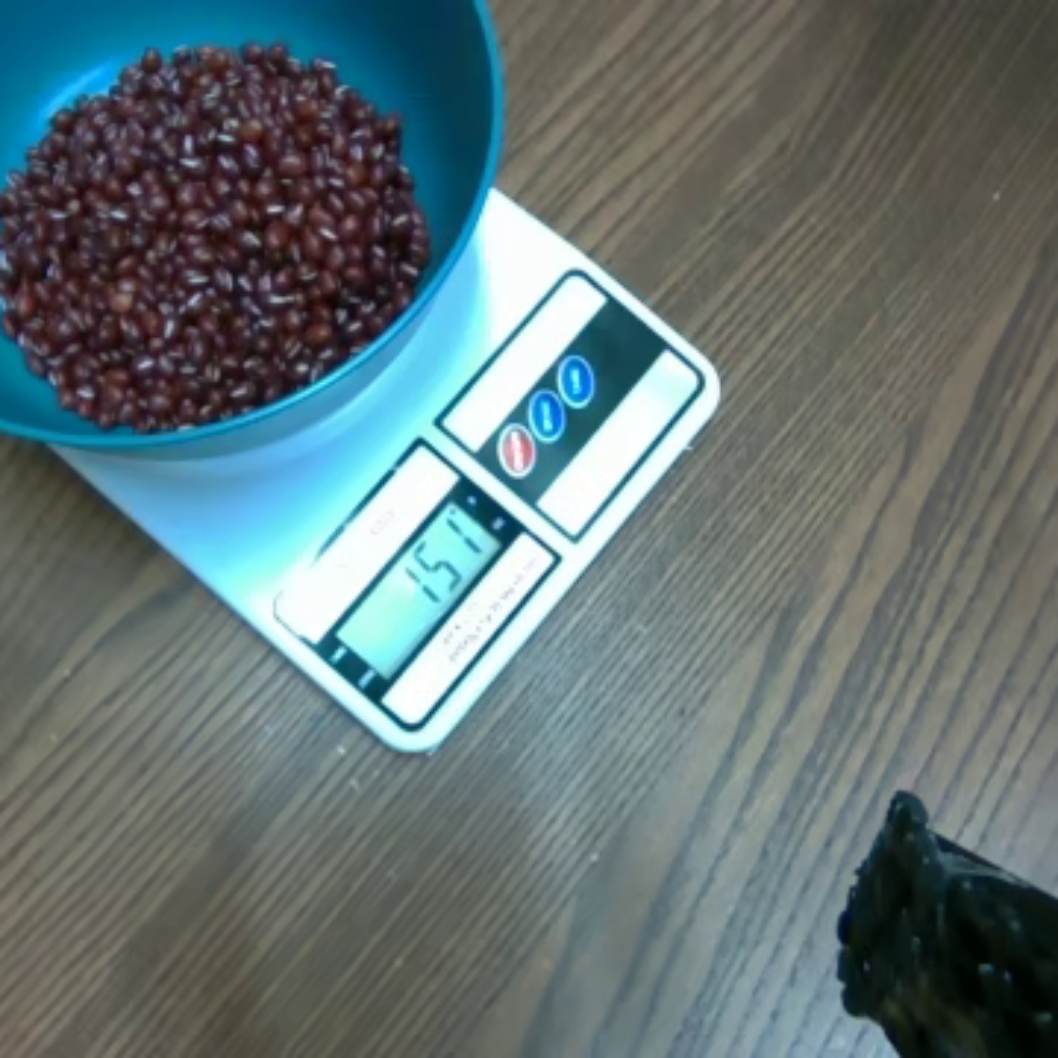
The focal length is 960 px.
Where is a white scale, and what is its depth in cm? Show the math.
Position in the image: (392, 533)
Opposite edges: (238, 610), (563, 242)
Span in the image = √((563 - 238)² + (610 - 242)²) = 491 px
True span ≈ 15.0 cm
Depth = focal length · true span / span in the image = 960 · 15.0 / 491 = 29.3 cm
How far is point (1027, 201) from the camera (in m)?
0.322
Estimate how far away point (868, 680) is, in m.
0.287
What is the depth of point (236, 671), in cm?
29.1
